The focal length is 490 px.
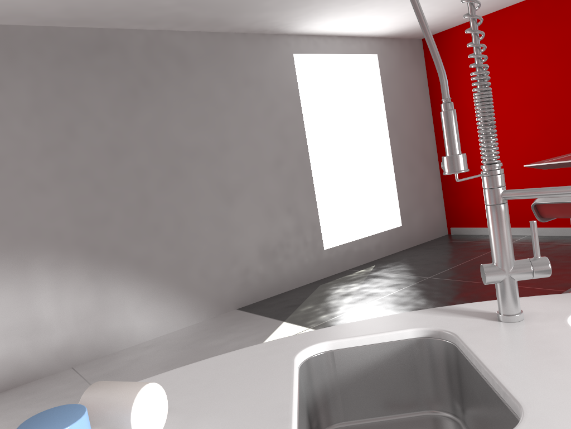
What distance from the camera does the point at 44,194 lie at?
3729 mm

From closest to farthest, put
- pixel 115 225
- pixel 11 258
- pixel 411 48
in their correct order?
pixel 11 258 → pixel 115 225 → pixel 411 48

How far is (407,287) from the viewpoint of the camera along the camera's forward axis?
447 centimetres

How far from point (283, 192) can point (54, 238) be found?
7.25 feet

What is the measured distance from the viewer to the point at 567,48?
16.8ft

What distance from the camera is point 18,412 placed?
3.14 metres

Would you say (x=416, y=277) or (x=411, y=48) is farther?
(x=411, y=48)

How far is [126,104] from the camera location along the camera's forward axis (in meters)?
4.12

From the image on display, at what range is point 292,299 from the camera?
186 inches

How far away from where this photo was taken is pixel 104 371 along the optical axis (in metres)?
3.61

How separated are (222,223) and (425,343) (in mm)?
3730

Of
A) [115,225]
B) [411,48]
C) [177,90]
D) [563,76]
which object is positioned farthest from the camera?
[411,48]

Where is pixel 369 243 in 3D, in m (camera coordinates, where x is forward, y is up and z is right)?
(5.79, -0.34, 0.98)

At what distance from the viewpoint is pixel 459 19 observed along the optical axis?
5.72 meters

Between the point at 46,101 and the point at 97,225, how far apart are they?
1.01m

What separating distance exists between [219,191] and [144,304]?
1212 millimetres

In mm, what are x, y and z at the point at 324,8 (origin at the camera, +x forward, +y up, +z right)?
(4460, 1858, 350)

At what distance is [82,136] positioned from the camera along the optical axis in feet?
12.8

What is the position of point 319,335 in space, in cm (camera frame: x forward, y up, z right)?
(107, -26, 7)

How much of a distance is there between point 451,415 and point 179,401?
55cm

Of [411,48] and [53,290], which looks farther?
[411,48]

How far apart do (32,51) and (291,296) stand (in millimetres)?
3032
